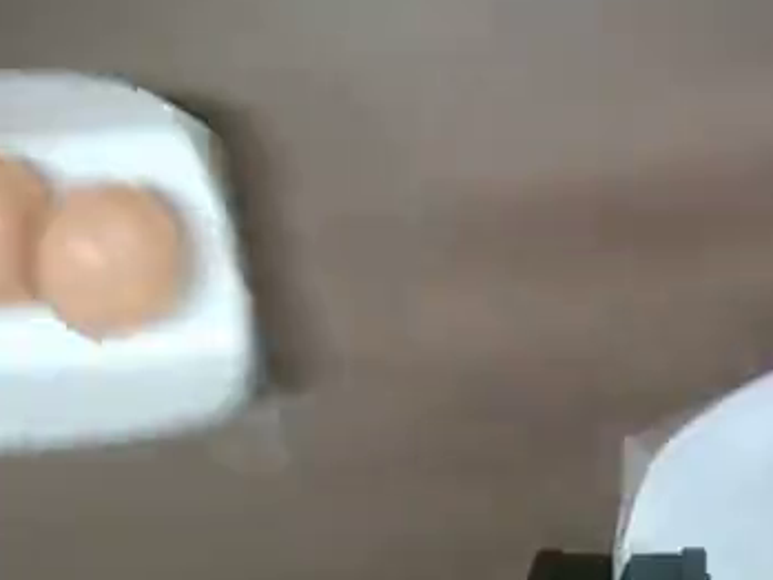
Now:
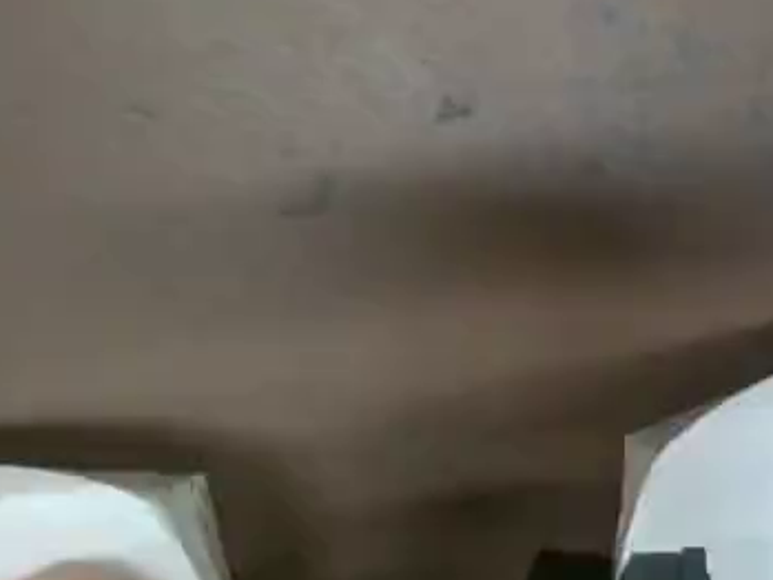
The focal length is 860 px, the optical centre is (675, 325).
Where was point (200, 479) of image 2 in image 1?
[202, 128]
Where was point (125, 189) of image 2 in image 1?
out of view
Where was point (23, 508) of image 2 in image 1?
[101, 136]
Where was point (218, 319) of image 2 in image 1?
[210, 25]
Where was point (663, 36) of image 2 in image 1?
out of view
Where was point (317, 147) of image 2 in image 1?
out of view
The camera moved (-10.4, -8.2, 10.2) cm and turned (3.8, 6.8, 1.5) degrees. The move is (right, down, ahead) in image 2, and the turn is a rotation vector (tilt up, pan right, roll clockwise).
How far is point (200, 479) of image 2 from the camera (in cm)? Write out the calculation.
Match in image 1: (202, 128)
Lens distortion: small
With the camera's turn undone = (202, 128) rotated by (-3.8, -6.8, -1.5) degrees = (62, 189)
Parallax in y = 189 - 479 = -290 px
Pixels from centre = 189 - 325 = -136 px
Depth = (focal length * move down - pixels from centre * move ahead) / parallax = (860 * (-8.2) - (-136) * 10.2) / (-290) = (-7052 - (-1387.2)) / (-290) = -5664.8 / (-290) = 19.5 cm
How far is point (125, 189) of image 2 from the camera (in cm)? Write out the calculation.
Match in image 1: out of view, so can't triangulate
Depth by eye ~ 18.1 cm
